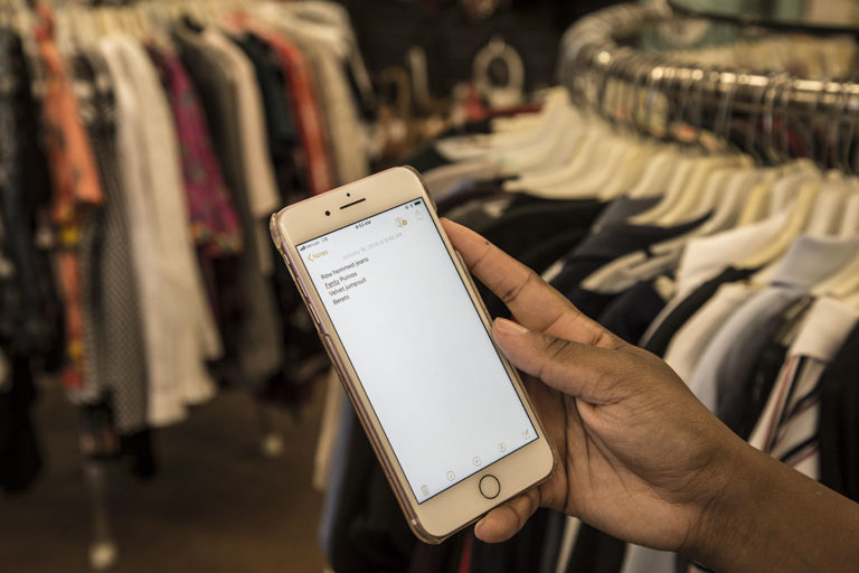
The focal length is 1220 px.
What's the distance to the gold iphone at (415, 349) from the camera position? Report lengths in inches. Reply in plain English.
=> Looking through the camera, the gold iphone at (415, 349) is about 18.2 in away.
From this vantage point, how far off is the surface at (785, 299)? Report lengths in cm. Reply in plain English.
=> The surface at (785, 299) has a depth from the camera of 48.9 cm.
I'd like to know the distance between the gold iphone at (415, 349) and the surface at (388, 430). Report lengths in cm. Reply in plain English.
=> The estimated distance from the surface at (388, 430) to the gold iphone at (415, 349) is 3.2 cm.
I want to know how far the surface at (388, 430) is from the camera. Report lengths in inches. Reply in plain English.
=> The surface at (388, 430) sits 17.9 in from the camera.
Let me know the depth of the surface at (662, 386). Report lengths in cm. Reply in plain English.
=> The surface at (662, 386) has a depth from the camera of 44.2 cm.
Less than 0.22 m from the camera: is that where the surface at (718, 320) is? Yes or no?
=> No.
